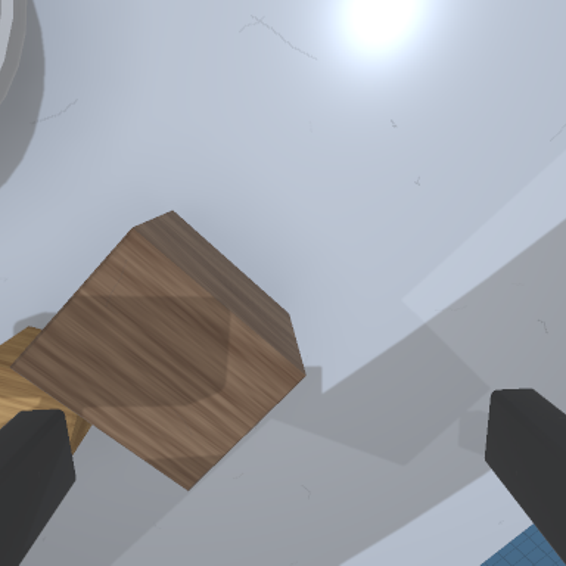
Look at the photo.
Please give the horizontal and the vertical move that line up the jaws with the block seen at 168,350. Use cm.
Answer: 3.2 cm left, then 0.7 cm up.
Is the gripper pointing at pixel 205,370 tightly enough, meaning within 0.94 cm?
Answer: No.
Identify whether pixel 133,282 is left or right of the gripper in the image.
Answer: Left.
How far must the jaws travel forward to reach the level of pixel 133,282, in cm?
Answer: 3.1 cm.
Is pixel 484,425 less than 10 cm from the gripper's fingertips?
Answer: No.
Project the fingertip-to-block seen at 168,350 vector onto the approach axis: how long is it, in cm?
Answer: 3.1 cm.
